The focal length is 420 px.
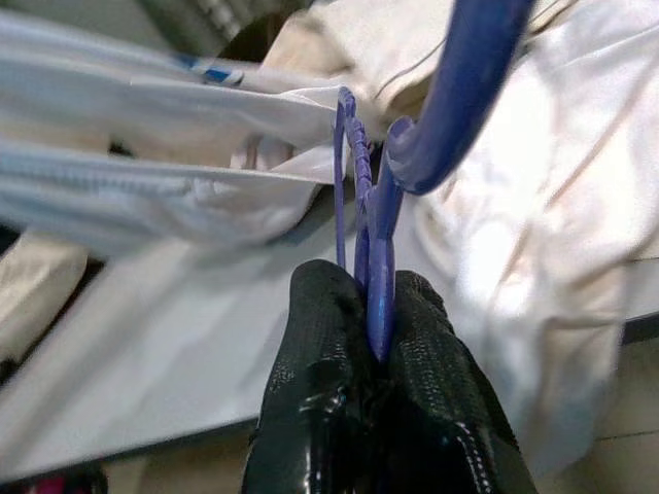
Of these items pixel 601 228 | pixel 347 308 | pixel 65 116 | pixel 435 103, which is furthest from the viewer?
pixel 65 116

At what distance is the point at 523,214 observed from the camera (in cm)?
19.1

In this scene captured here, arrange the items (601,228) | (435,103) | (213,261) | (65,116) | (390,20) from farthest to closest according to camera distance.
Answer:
(213,261)
(390,20)
(65,116)
(601,228)
(435,103)

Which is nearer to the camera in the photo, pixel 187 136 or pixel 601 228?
pixel 601 228

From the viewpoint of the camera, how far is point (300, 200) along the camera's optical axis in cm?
27.3

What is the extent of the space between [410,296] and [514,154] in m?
0.17

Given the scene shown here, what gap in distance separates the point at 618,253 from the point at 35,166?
0.27 metres

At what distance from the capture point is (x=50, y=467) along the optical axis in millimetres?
336

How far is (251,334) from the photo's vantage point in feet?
0.88

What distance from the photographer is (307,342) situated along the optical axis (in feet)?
0.21

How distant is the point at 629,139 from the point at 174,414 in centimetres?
28.6

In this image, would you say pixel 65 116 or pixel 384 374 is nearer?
pixel 384 374

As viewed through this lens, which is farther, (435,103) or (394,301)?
(394,301)

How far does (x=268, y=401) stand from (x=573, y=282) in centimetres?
14.3

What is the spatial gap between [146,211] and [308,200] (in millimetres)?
100

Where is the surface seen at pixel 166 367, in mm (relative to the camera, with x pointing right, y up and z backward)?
(-117, -87, -300)

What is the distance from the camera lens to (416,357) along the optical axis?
6.3 cm

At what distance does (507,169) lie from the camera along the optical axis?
214mm

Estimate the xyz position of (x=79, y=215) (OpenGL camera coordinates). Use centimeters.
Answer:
(-14.1, 1.9, -23.4)

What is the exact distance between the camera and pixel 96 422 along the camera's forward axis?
32.3 centimetres

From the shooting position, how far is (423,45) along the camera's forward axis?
0.27 meters

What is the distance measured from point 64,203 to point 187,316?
0.445ft

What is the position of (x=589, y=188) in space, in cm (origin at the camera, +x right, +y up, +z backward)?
(11.5, 2.6, -18.1)
